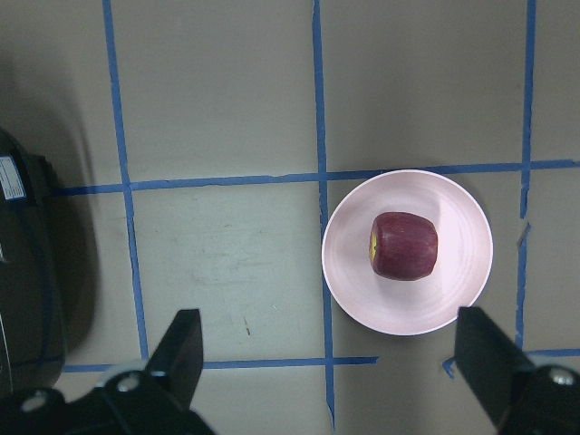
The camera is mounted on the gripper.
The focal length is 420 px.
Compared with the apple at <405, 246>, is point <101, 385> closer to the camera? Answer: yes
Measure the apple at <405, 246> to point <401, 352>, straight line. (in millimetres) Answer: about 178 millimetres
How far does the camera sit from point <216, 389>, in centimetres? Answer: about 55.7 centimetres
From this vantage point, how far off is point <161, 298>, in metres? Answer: about 0.540 metres
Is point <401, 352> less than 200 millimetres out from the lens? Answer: no
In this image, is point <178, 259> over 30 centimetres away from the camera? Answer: yes
